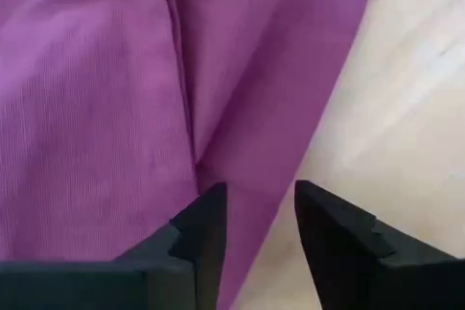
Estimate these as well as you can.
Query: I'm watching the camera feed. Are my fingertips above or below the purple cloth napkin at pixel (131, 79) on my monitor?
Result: Below.
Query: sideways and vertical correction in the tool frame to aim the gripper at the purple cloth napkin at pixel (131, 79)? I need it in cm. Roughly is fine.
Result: 6cm left, then 3cm up.
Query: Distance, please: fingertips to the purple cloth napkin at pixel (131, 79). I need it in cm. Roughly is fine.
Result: 8cm.
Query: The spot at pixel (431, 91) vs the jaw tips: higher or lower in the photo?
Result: Higher.
